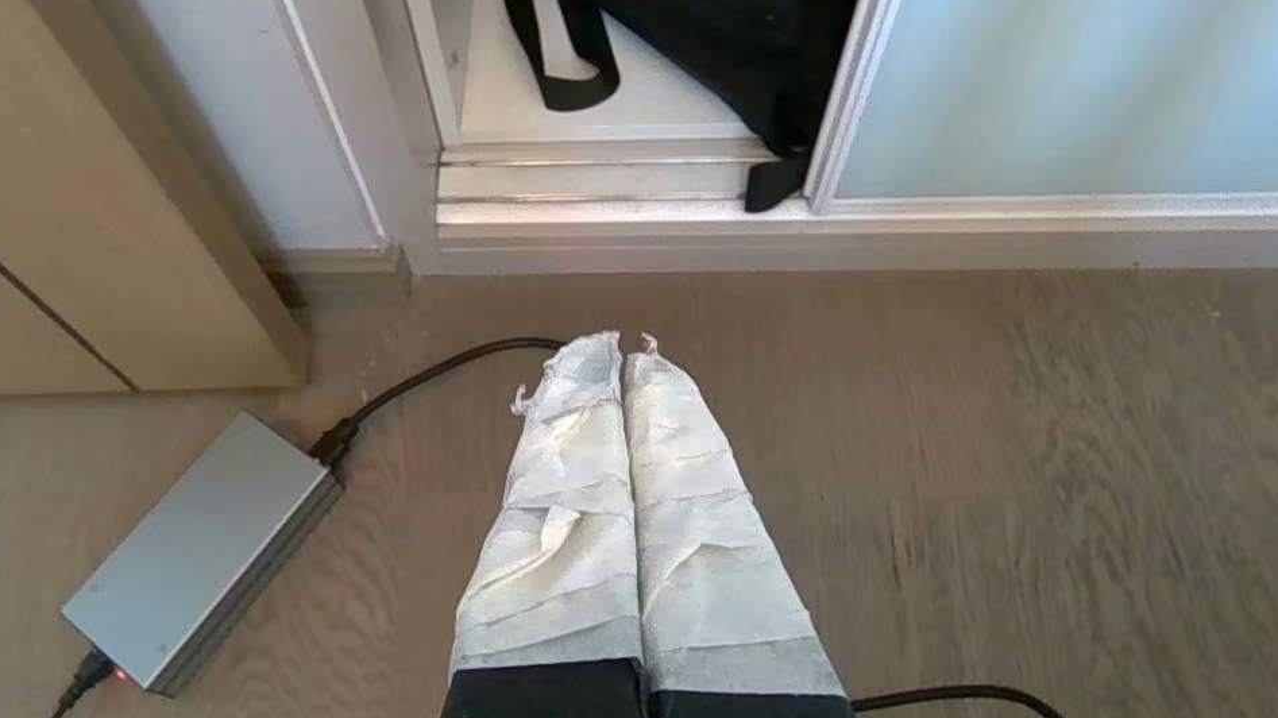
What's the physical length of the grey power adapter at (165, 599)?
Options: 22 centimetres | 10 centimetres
22 centimetres
